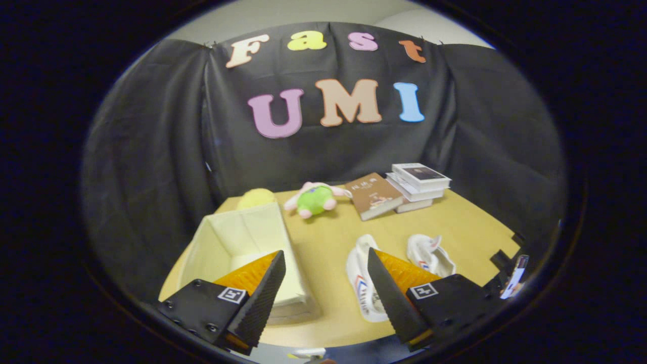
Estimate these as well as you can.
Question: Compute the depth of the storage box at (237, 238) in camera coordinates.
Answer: Roughly 36.0 cm.

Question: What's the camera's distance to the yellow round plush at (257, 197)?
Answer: Roughly 56.8 cm.

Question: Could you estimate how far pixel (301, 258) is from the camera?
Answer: Roughly 36.9 cm.

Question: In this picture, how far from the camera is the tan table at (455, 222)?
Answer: Roughly 43.7 cm.

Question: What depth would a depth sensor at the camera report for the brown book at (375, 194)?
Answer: Roughly 58.8 cm.

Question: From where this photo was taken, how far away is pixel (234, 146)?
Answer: Roughly 87.1 cm.

